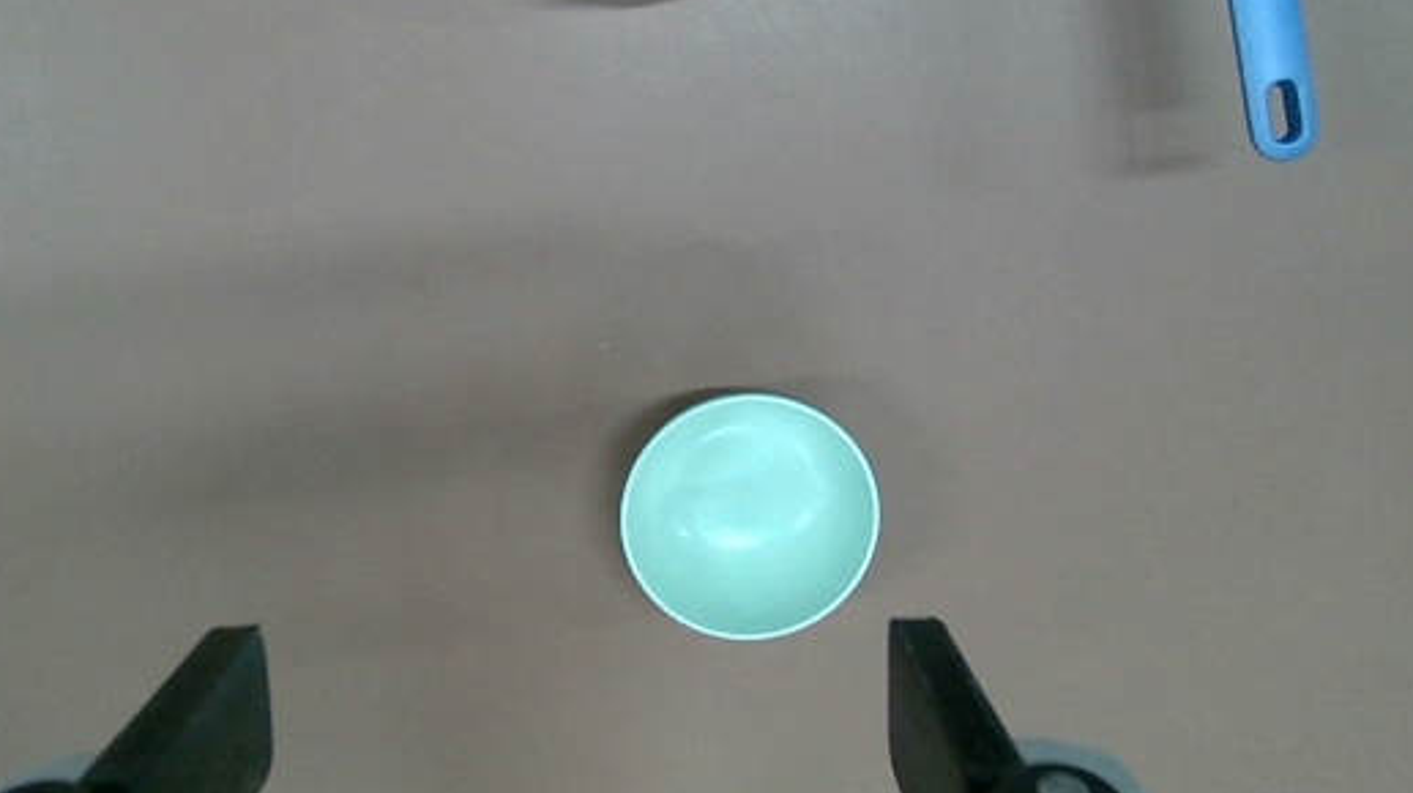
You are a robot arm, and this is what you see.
Question: Width of the green bowl at (x=747, y=518) greater than 3 in? Return a boolean.
Answer: True

Question: Give me the depth of the green bowl at (x=747, y=518).
Answer: 23.4 in

